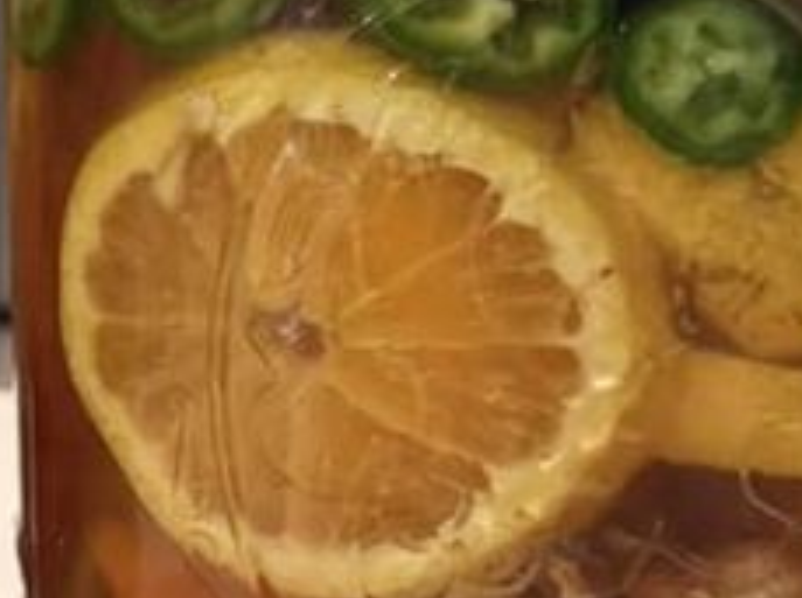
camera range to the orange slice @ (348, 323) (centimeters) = 43.1
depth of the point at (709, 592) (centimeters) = 43.3
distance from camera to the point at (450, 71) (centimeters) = 41.8
